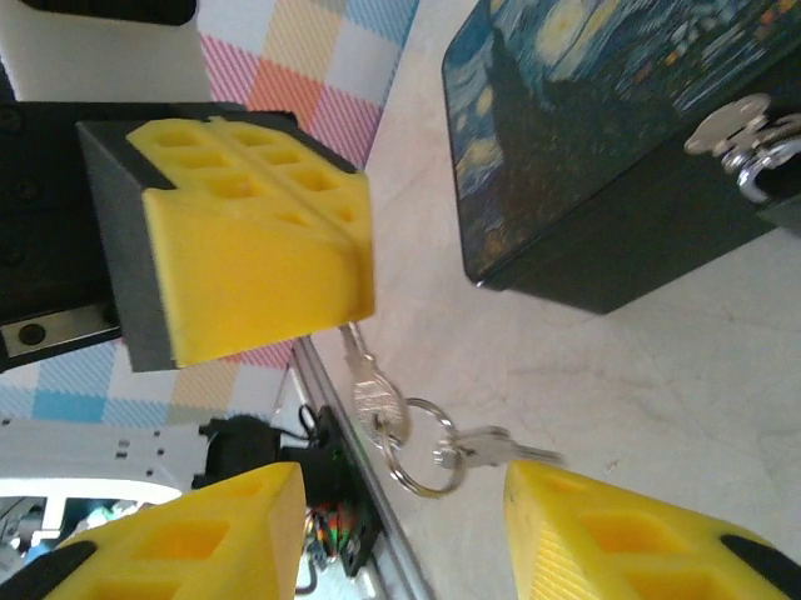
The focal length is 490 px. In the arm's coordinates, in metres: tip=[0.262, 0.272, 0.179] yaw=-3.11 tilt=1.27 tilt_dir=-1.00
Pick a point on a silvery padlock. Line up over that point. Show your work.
Silvery padlock: at (764, 175)
Where the gripper would land: right of the image
Offset right in the image ≈ 0.041 m, ignoring height (the point only appears left of the landing spot because of the viewpoint)
Offset up in the image ≈ 0.102 m
Image right, in the arm's axes = (cos(yaw), sin(yaw)) = (cos(-3.11), sin(-3.11)) = (-1.000, -0.032)
Image up, in the arm's axes = (-sin(yaw), cos(yaw)) = (0.032, -1.000)
Move = offset right * image right + offset up * image up = 0.041 * (-1.000, -0.032) + 0.102 * (0.032, -1.000) = (-0.038, -0.103) m
Goal = tip + move = (0.262, 0.272) + (-0.038, -0.103) = (0.224, 0.169) m
Distance to move = sqrt((-0.038)^2 + (-0.103)^2) = 0.110 m
Lined up before moving (within 0.02 m)? 0.110 >= 0.02, so no
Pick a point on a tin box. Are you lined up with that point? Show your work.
Tin box: at (576, 163)
Where the gripper would land: right of the image
Offset right in the image ≈ 0.000 m
Offset up in the image ≈ 0.123 m
Image right, in the arm's axes = (cos(yaw), sin(yaw)) = (cos(-3.11), sin(-3.11)) = (-1.000, -0.032)
Image up, in the arm's axes = (-sin(yaw), cos(yaw)) = (0.032, -1.000)
Move = offset right * image right + offset up * image up = 0.000 * (-1.000, -0.032) + 0.123 * (0.032, -1.000) = (0.004, -0.123) m
Goal = tip + move = (0.262, 0.272) + (0.004, -0.123) = (0.266, 0.149) m
Distance to move = sqrt(0.004^2 + (-0.123)^2) = 0.123 m
Lined up (within 0.02 m)? 0.123 >= 0.02, so no
